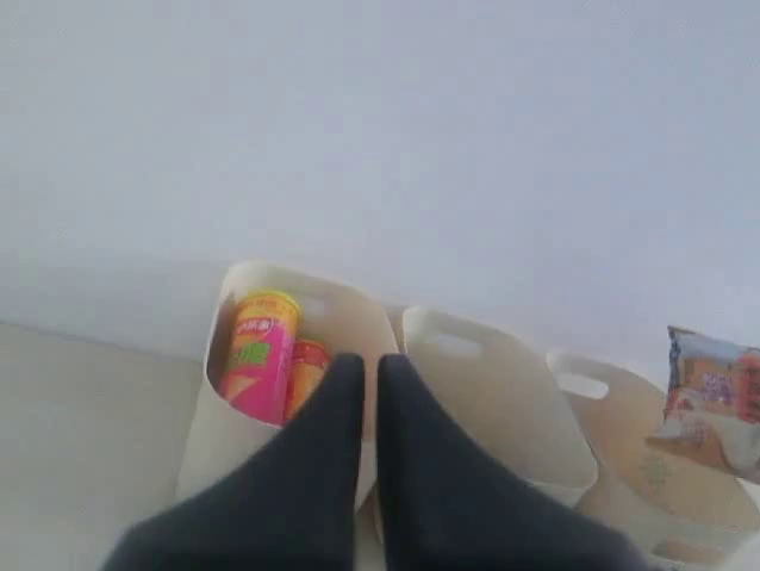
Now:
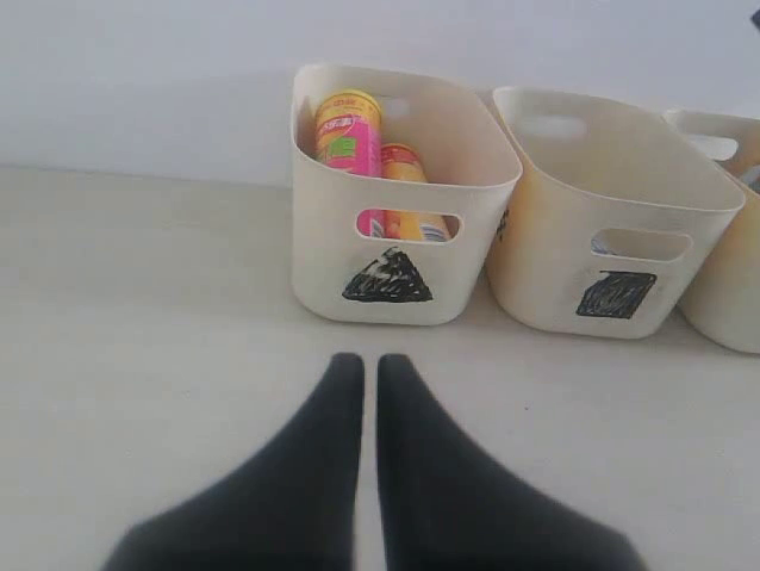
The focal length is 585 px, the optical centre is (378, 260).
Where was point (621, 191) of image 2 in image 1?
[504, 418]
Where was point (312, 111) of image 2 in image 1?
[235, 304]
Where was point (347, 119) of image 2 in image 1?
[266, 322]
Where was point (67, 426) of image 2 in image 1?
out of view
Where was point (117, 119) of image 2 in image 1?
[41, 277]
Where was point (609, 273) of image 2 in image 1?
hidden
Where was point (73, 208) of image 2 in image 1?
out of view
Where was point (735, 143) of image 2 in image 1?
[606, 387]
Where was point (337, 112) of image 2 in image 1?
[258, 313]
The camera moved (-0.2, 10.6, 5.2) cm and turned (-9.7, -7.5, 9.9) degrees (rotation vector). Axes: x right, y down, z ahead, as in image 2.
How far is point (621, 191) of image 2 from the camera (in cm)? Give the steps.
Same point in image 1: (504, 418)
Lens distortion: small
Without the rotation = (504, 418) rotated by (9.7, 7.5, -9.9) degrees = (599, 289)
Parallax in y = 289 - 191 = 98 px
Pixels from centre = 289 - 260 = 29 px
Depth = (focal length * move down - pixels from centre * move ahead) / parallax = (585 * 10.6 - 29 * 5.2) / 98 = (6201 - 150.8) / 98 = 6050.2 / 98 = 61.7 cm
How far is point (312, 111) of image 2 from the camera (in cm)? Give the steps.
Same point in image 1: (235, 304)
Lens distortion: small
Without the rotation = (235, 304) rotated by (9.7, 7.5, -9.9) degrees = (315, 222)
Parallax in y = 222 - 111 = 111 px
Pixels from centre = 222 - 260 = -38 px
Depth = (focal length * move down - pixels from centre * move ahead) / parallax = (585 * 10.6 - (-38) * 5.2) / 111 = (6201 - (-197.6)) / 111 = 6398.6 / 111 = 57.6 cm
